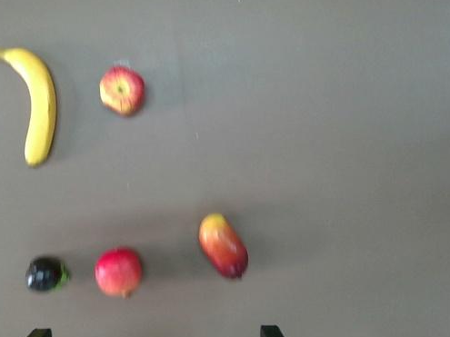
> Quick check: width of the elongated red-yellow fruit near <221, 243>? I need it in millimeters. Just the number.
62
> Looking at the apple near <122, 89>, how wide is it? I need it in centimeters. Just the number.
6.9
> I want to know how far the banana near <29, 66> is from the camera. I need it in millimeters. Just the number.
548
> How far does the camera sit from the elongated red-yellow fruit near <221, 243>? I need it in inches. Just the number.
23.2
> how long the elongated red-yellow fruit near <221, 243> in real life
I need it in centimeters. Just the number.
11.5
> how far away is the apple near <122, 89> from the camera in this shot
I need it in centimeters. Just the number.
53.3
